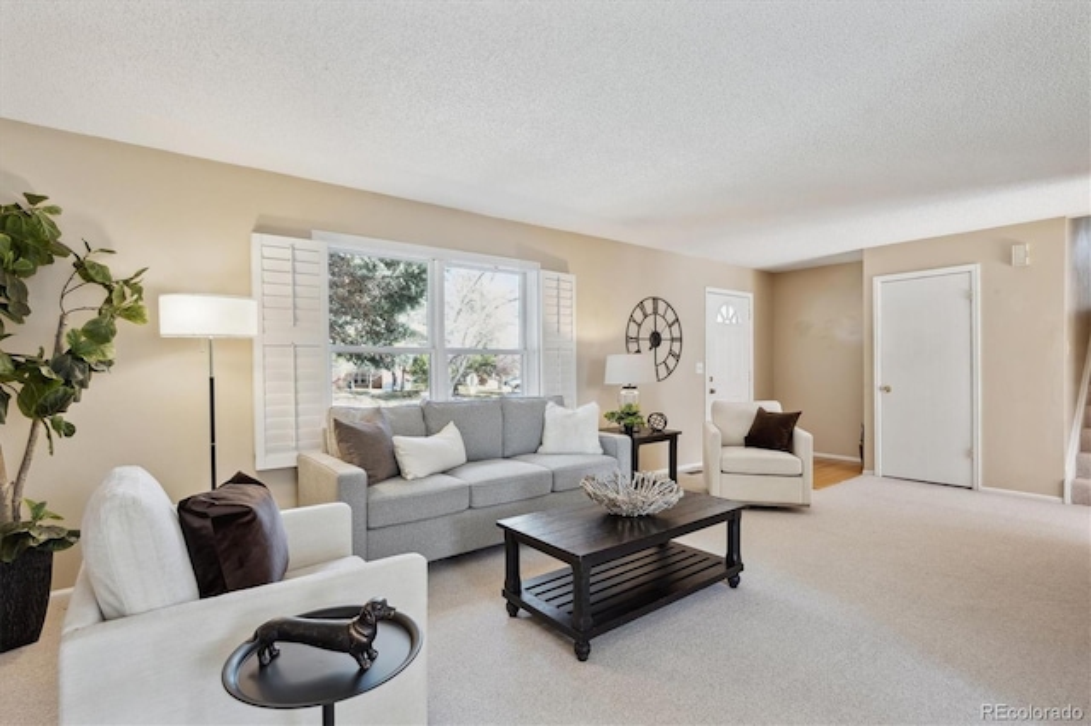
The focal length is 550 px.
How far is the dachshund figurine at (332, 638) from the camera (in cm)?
122.9
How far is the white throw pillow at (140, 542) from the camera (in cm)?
139.0
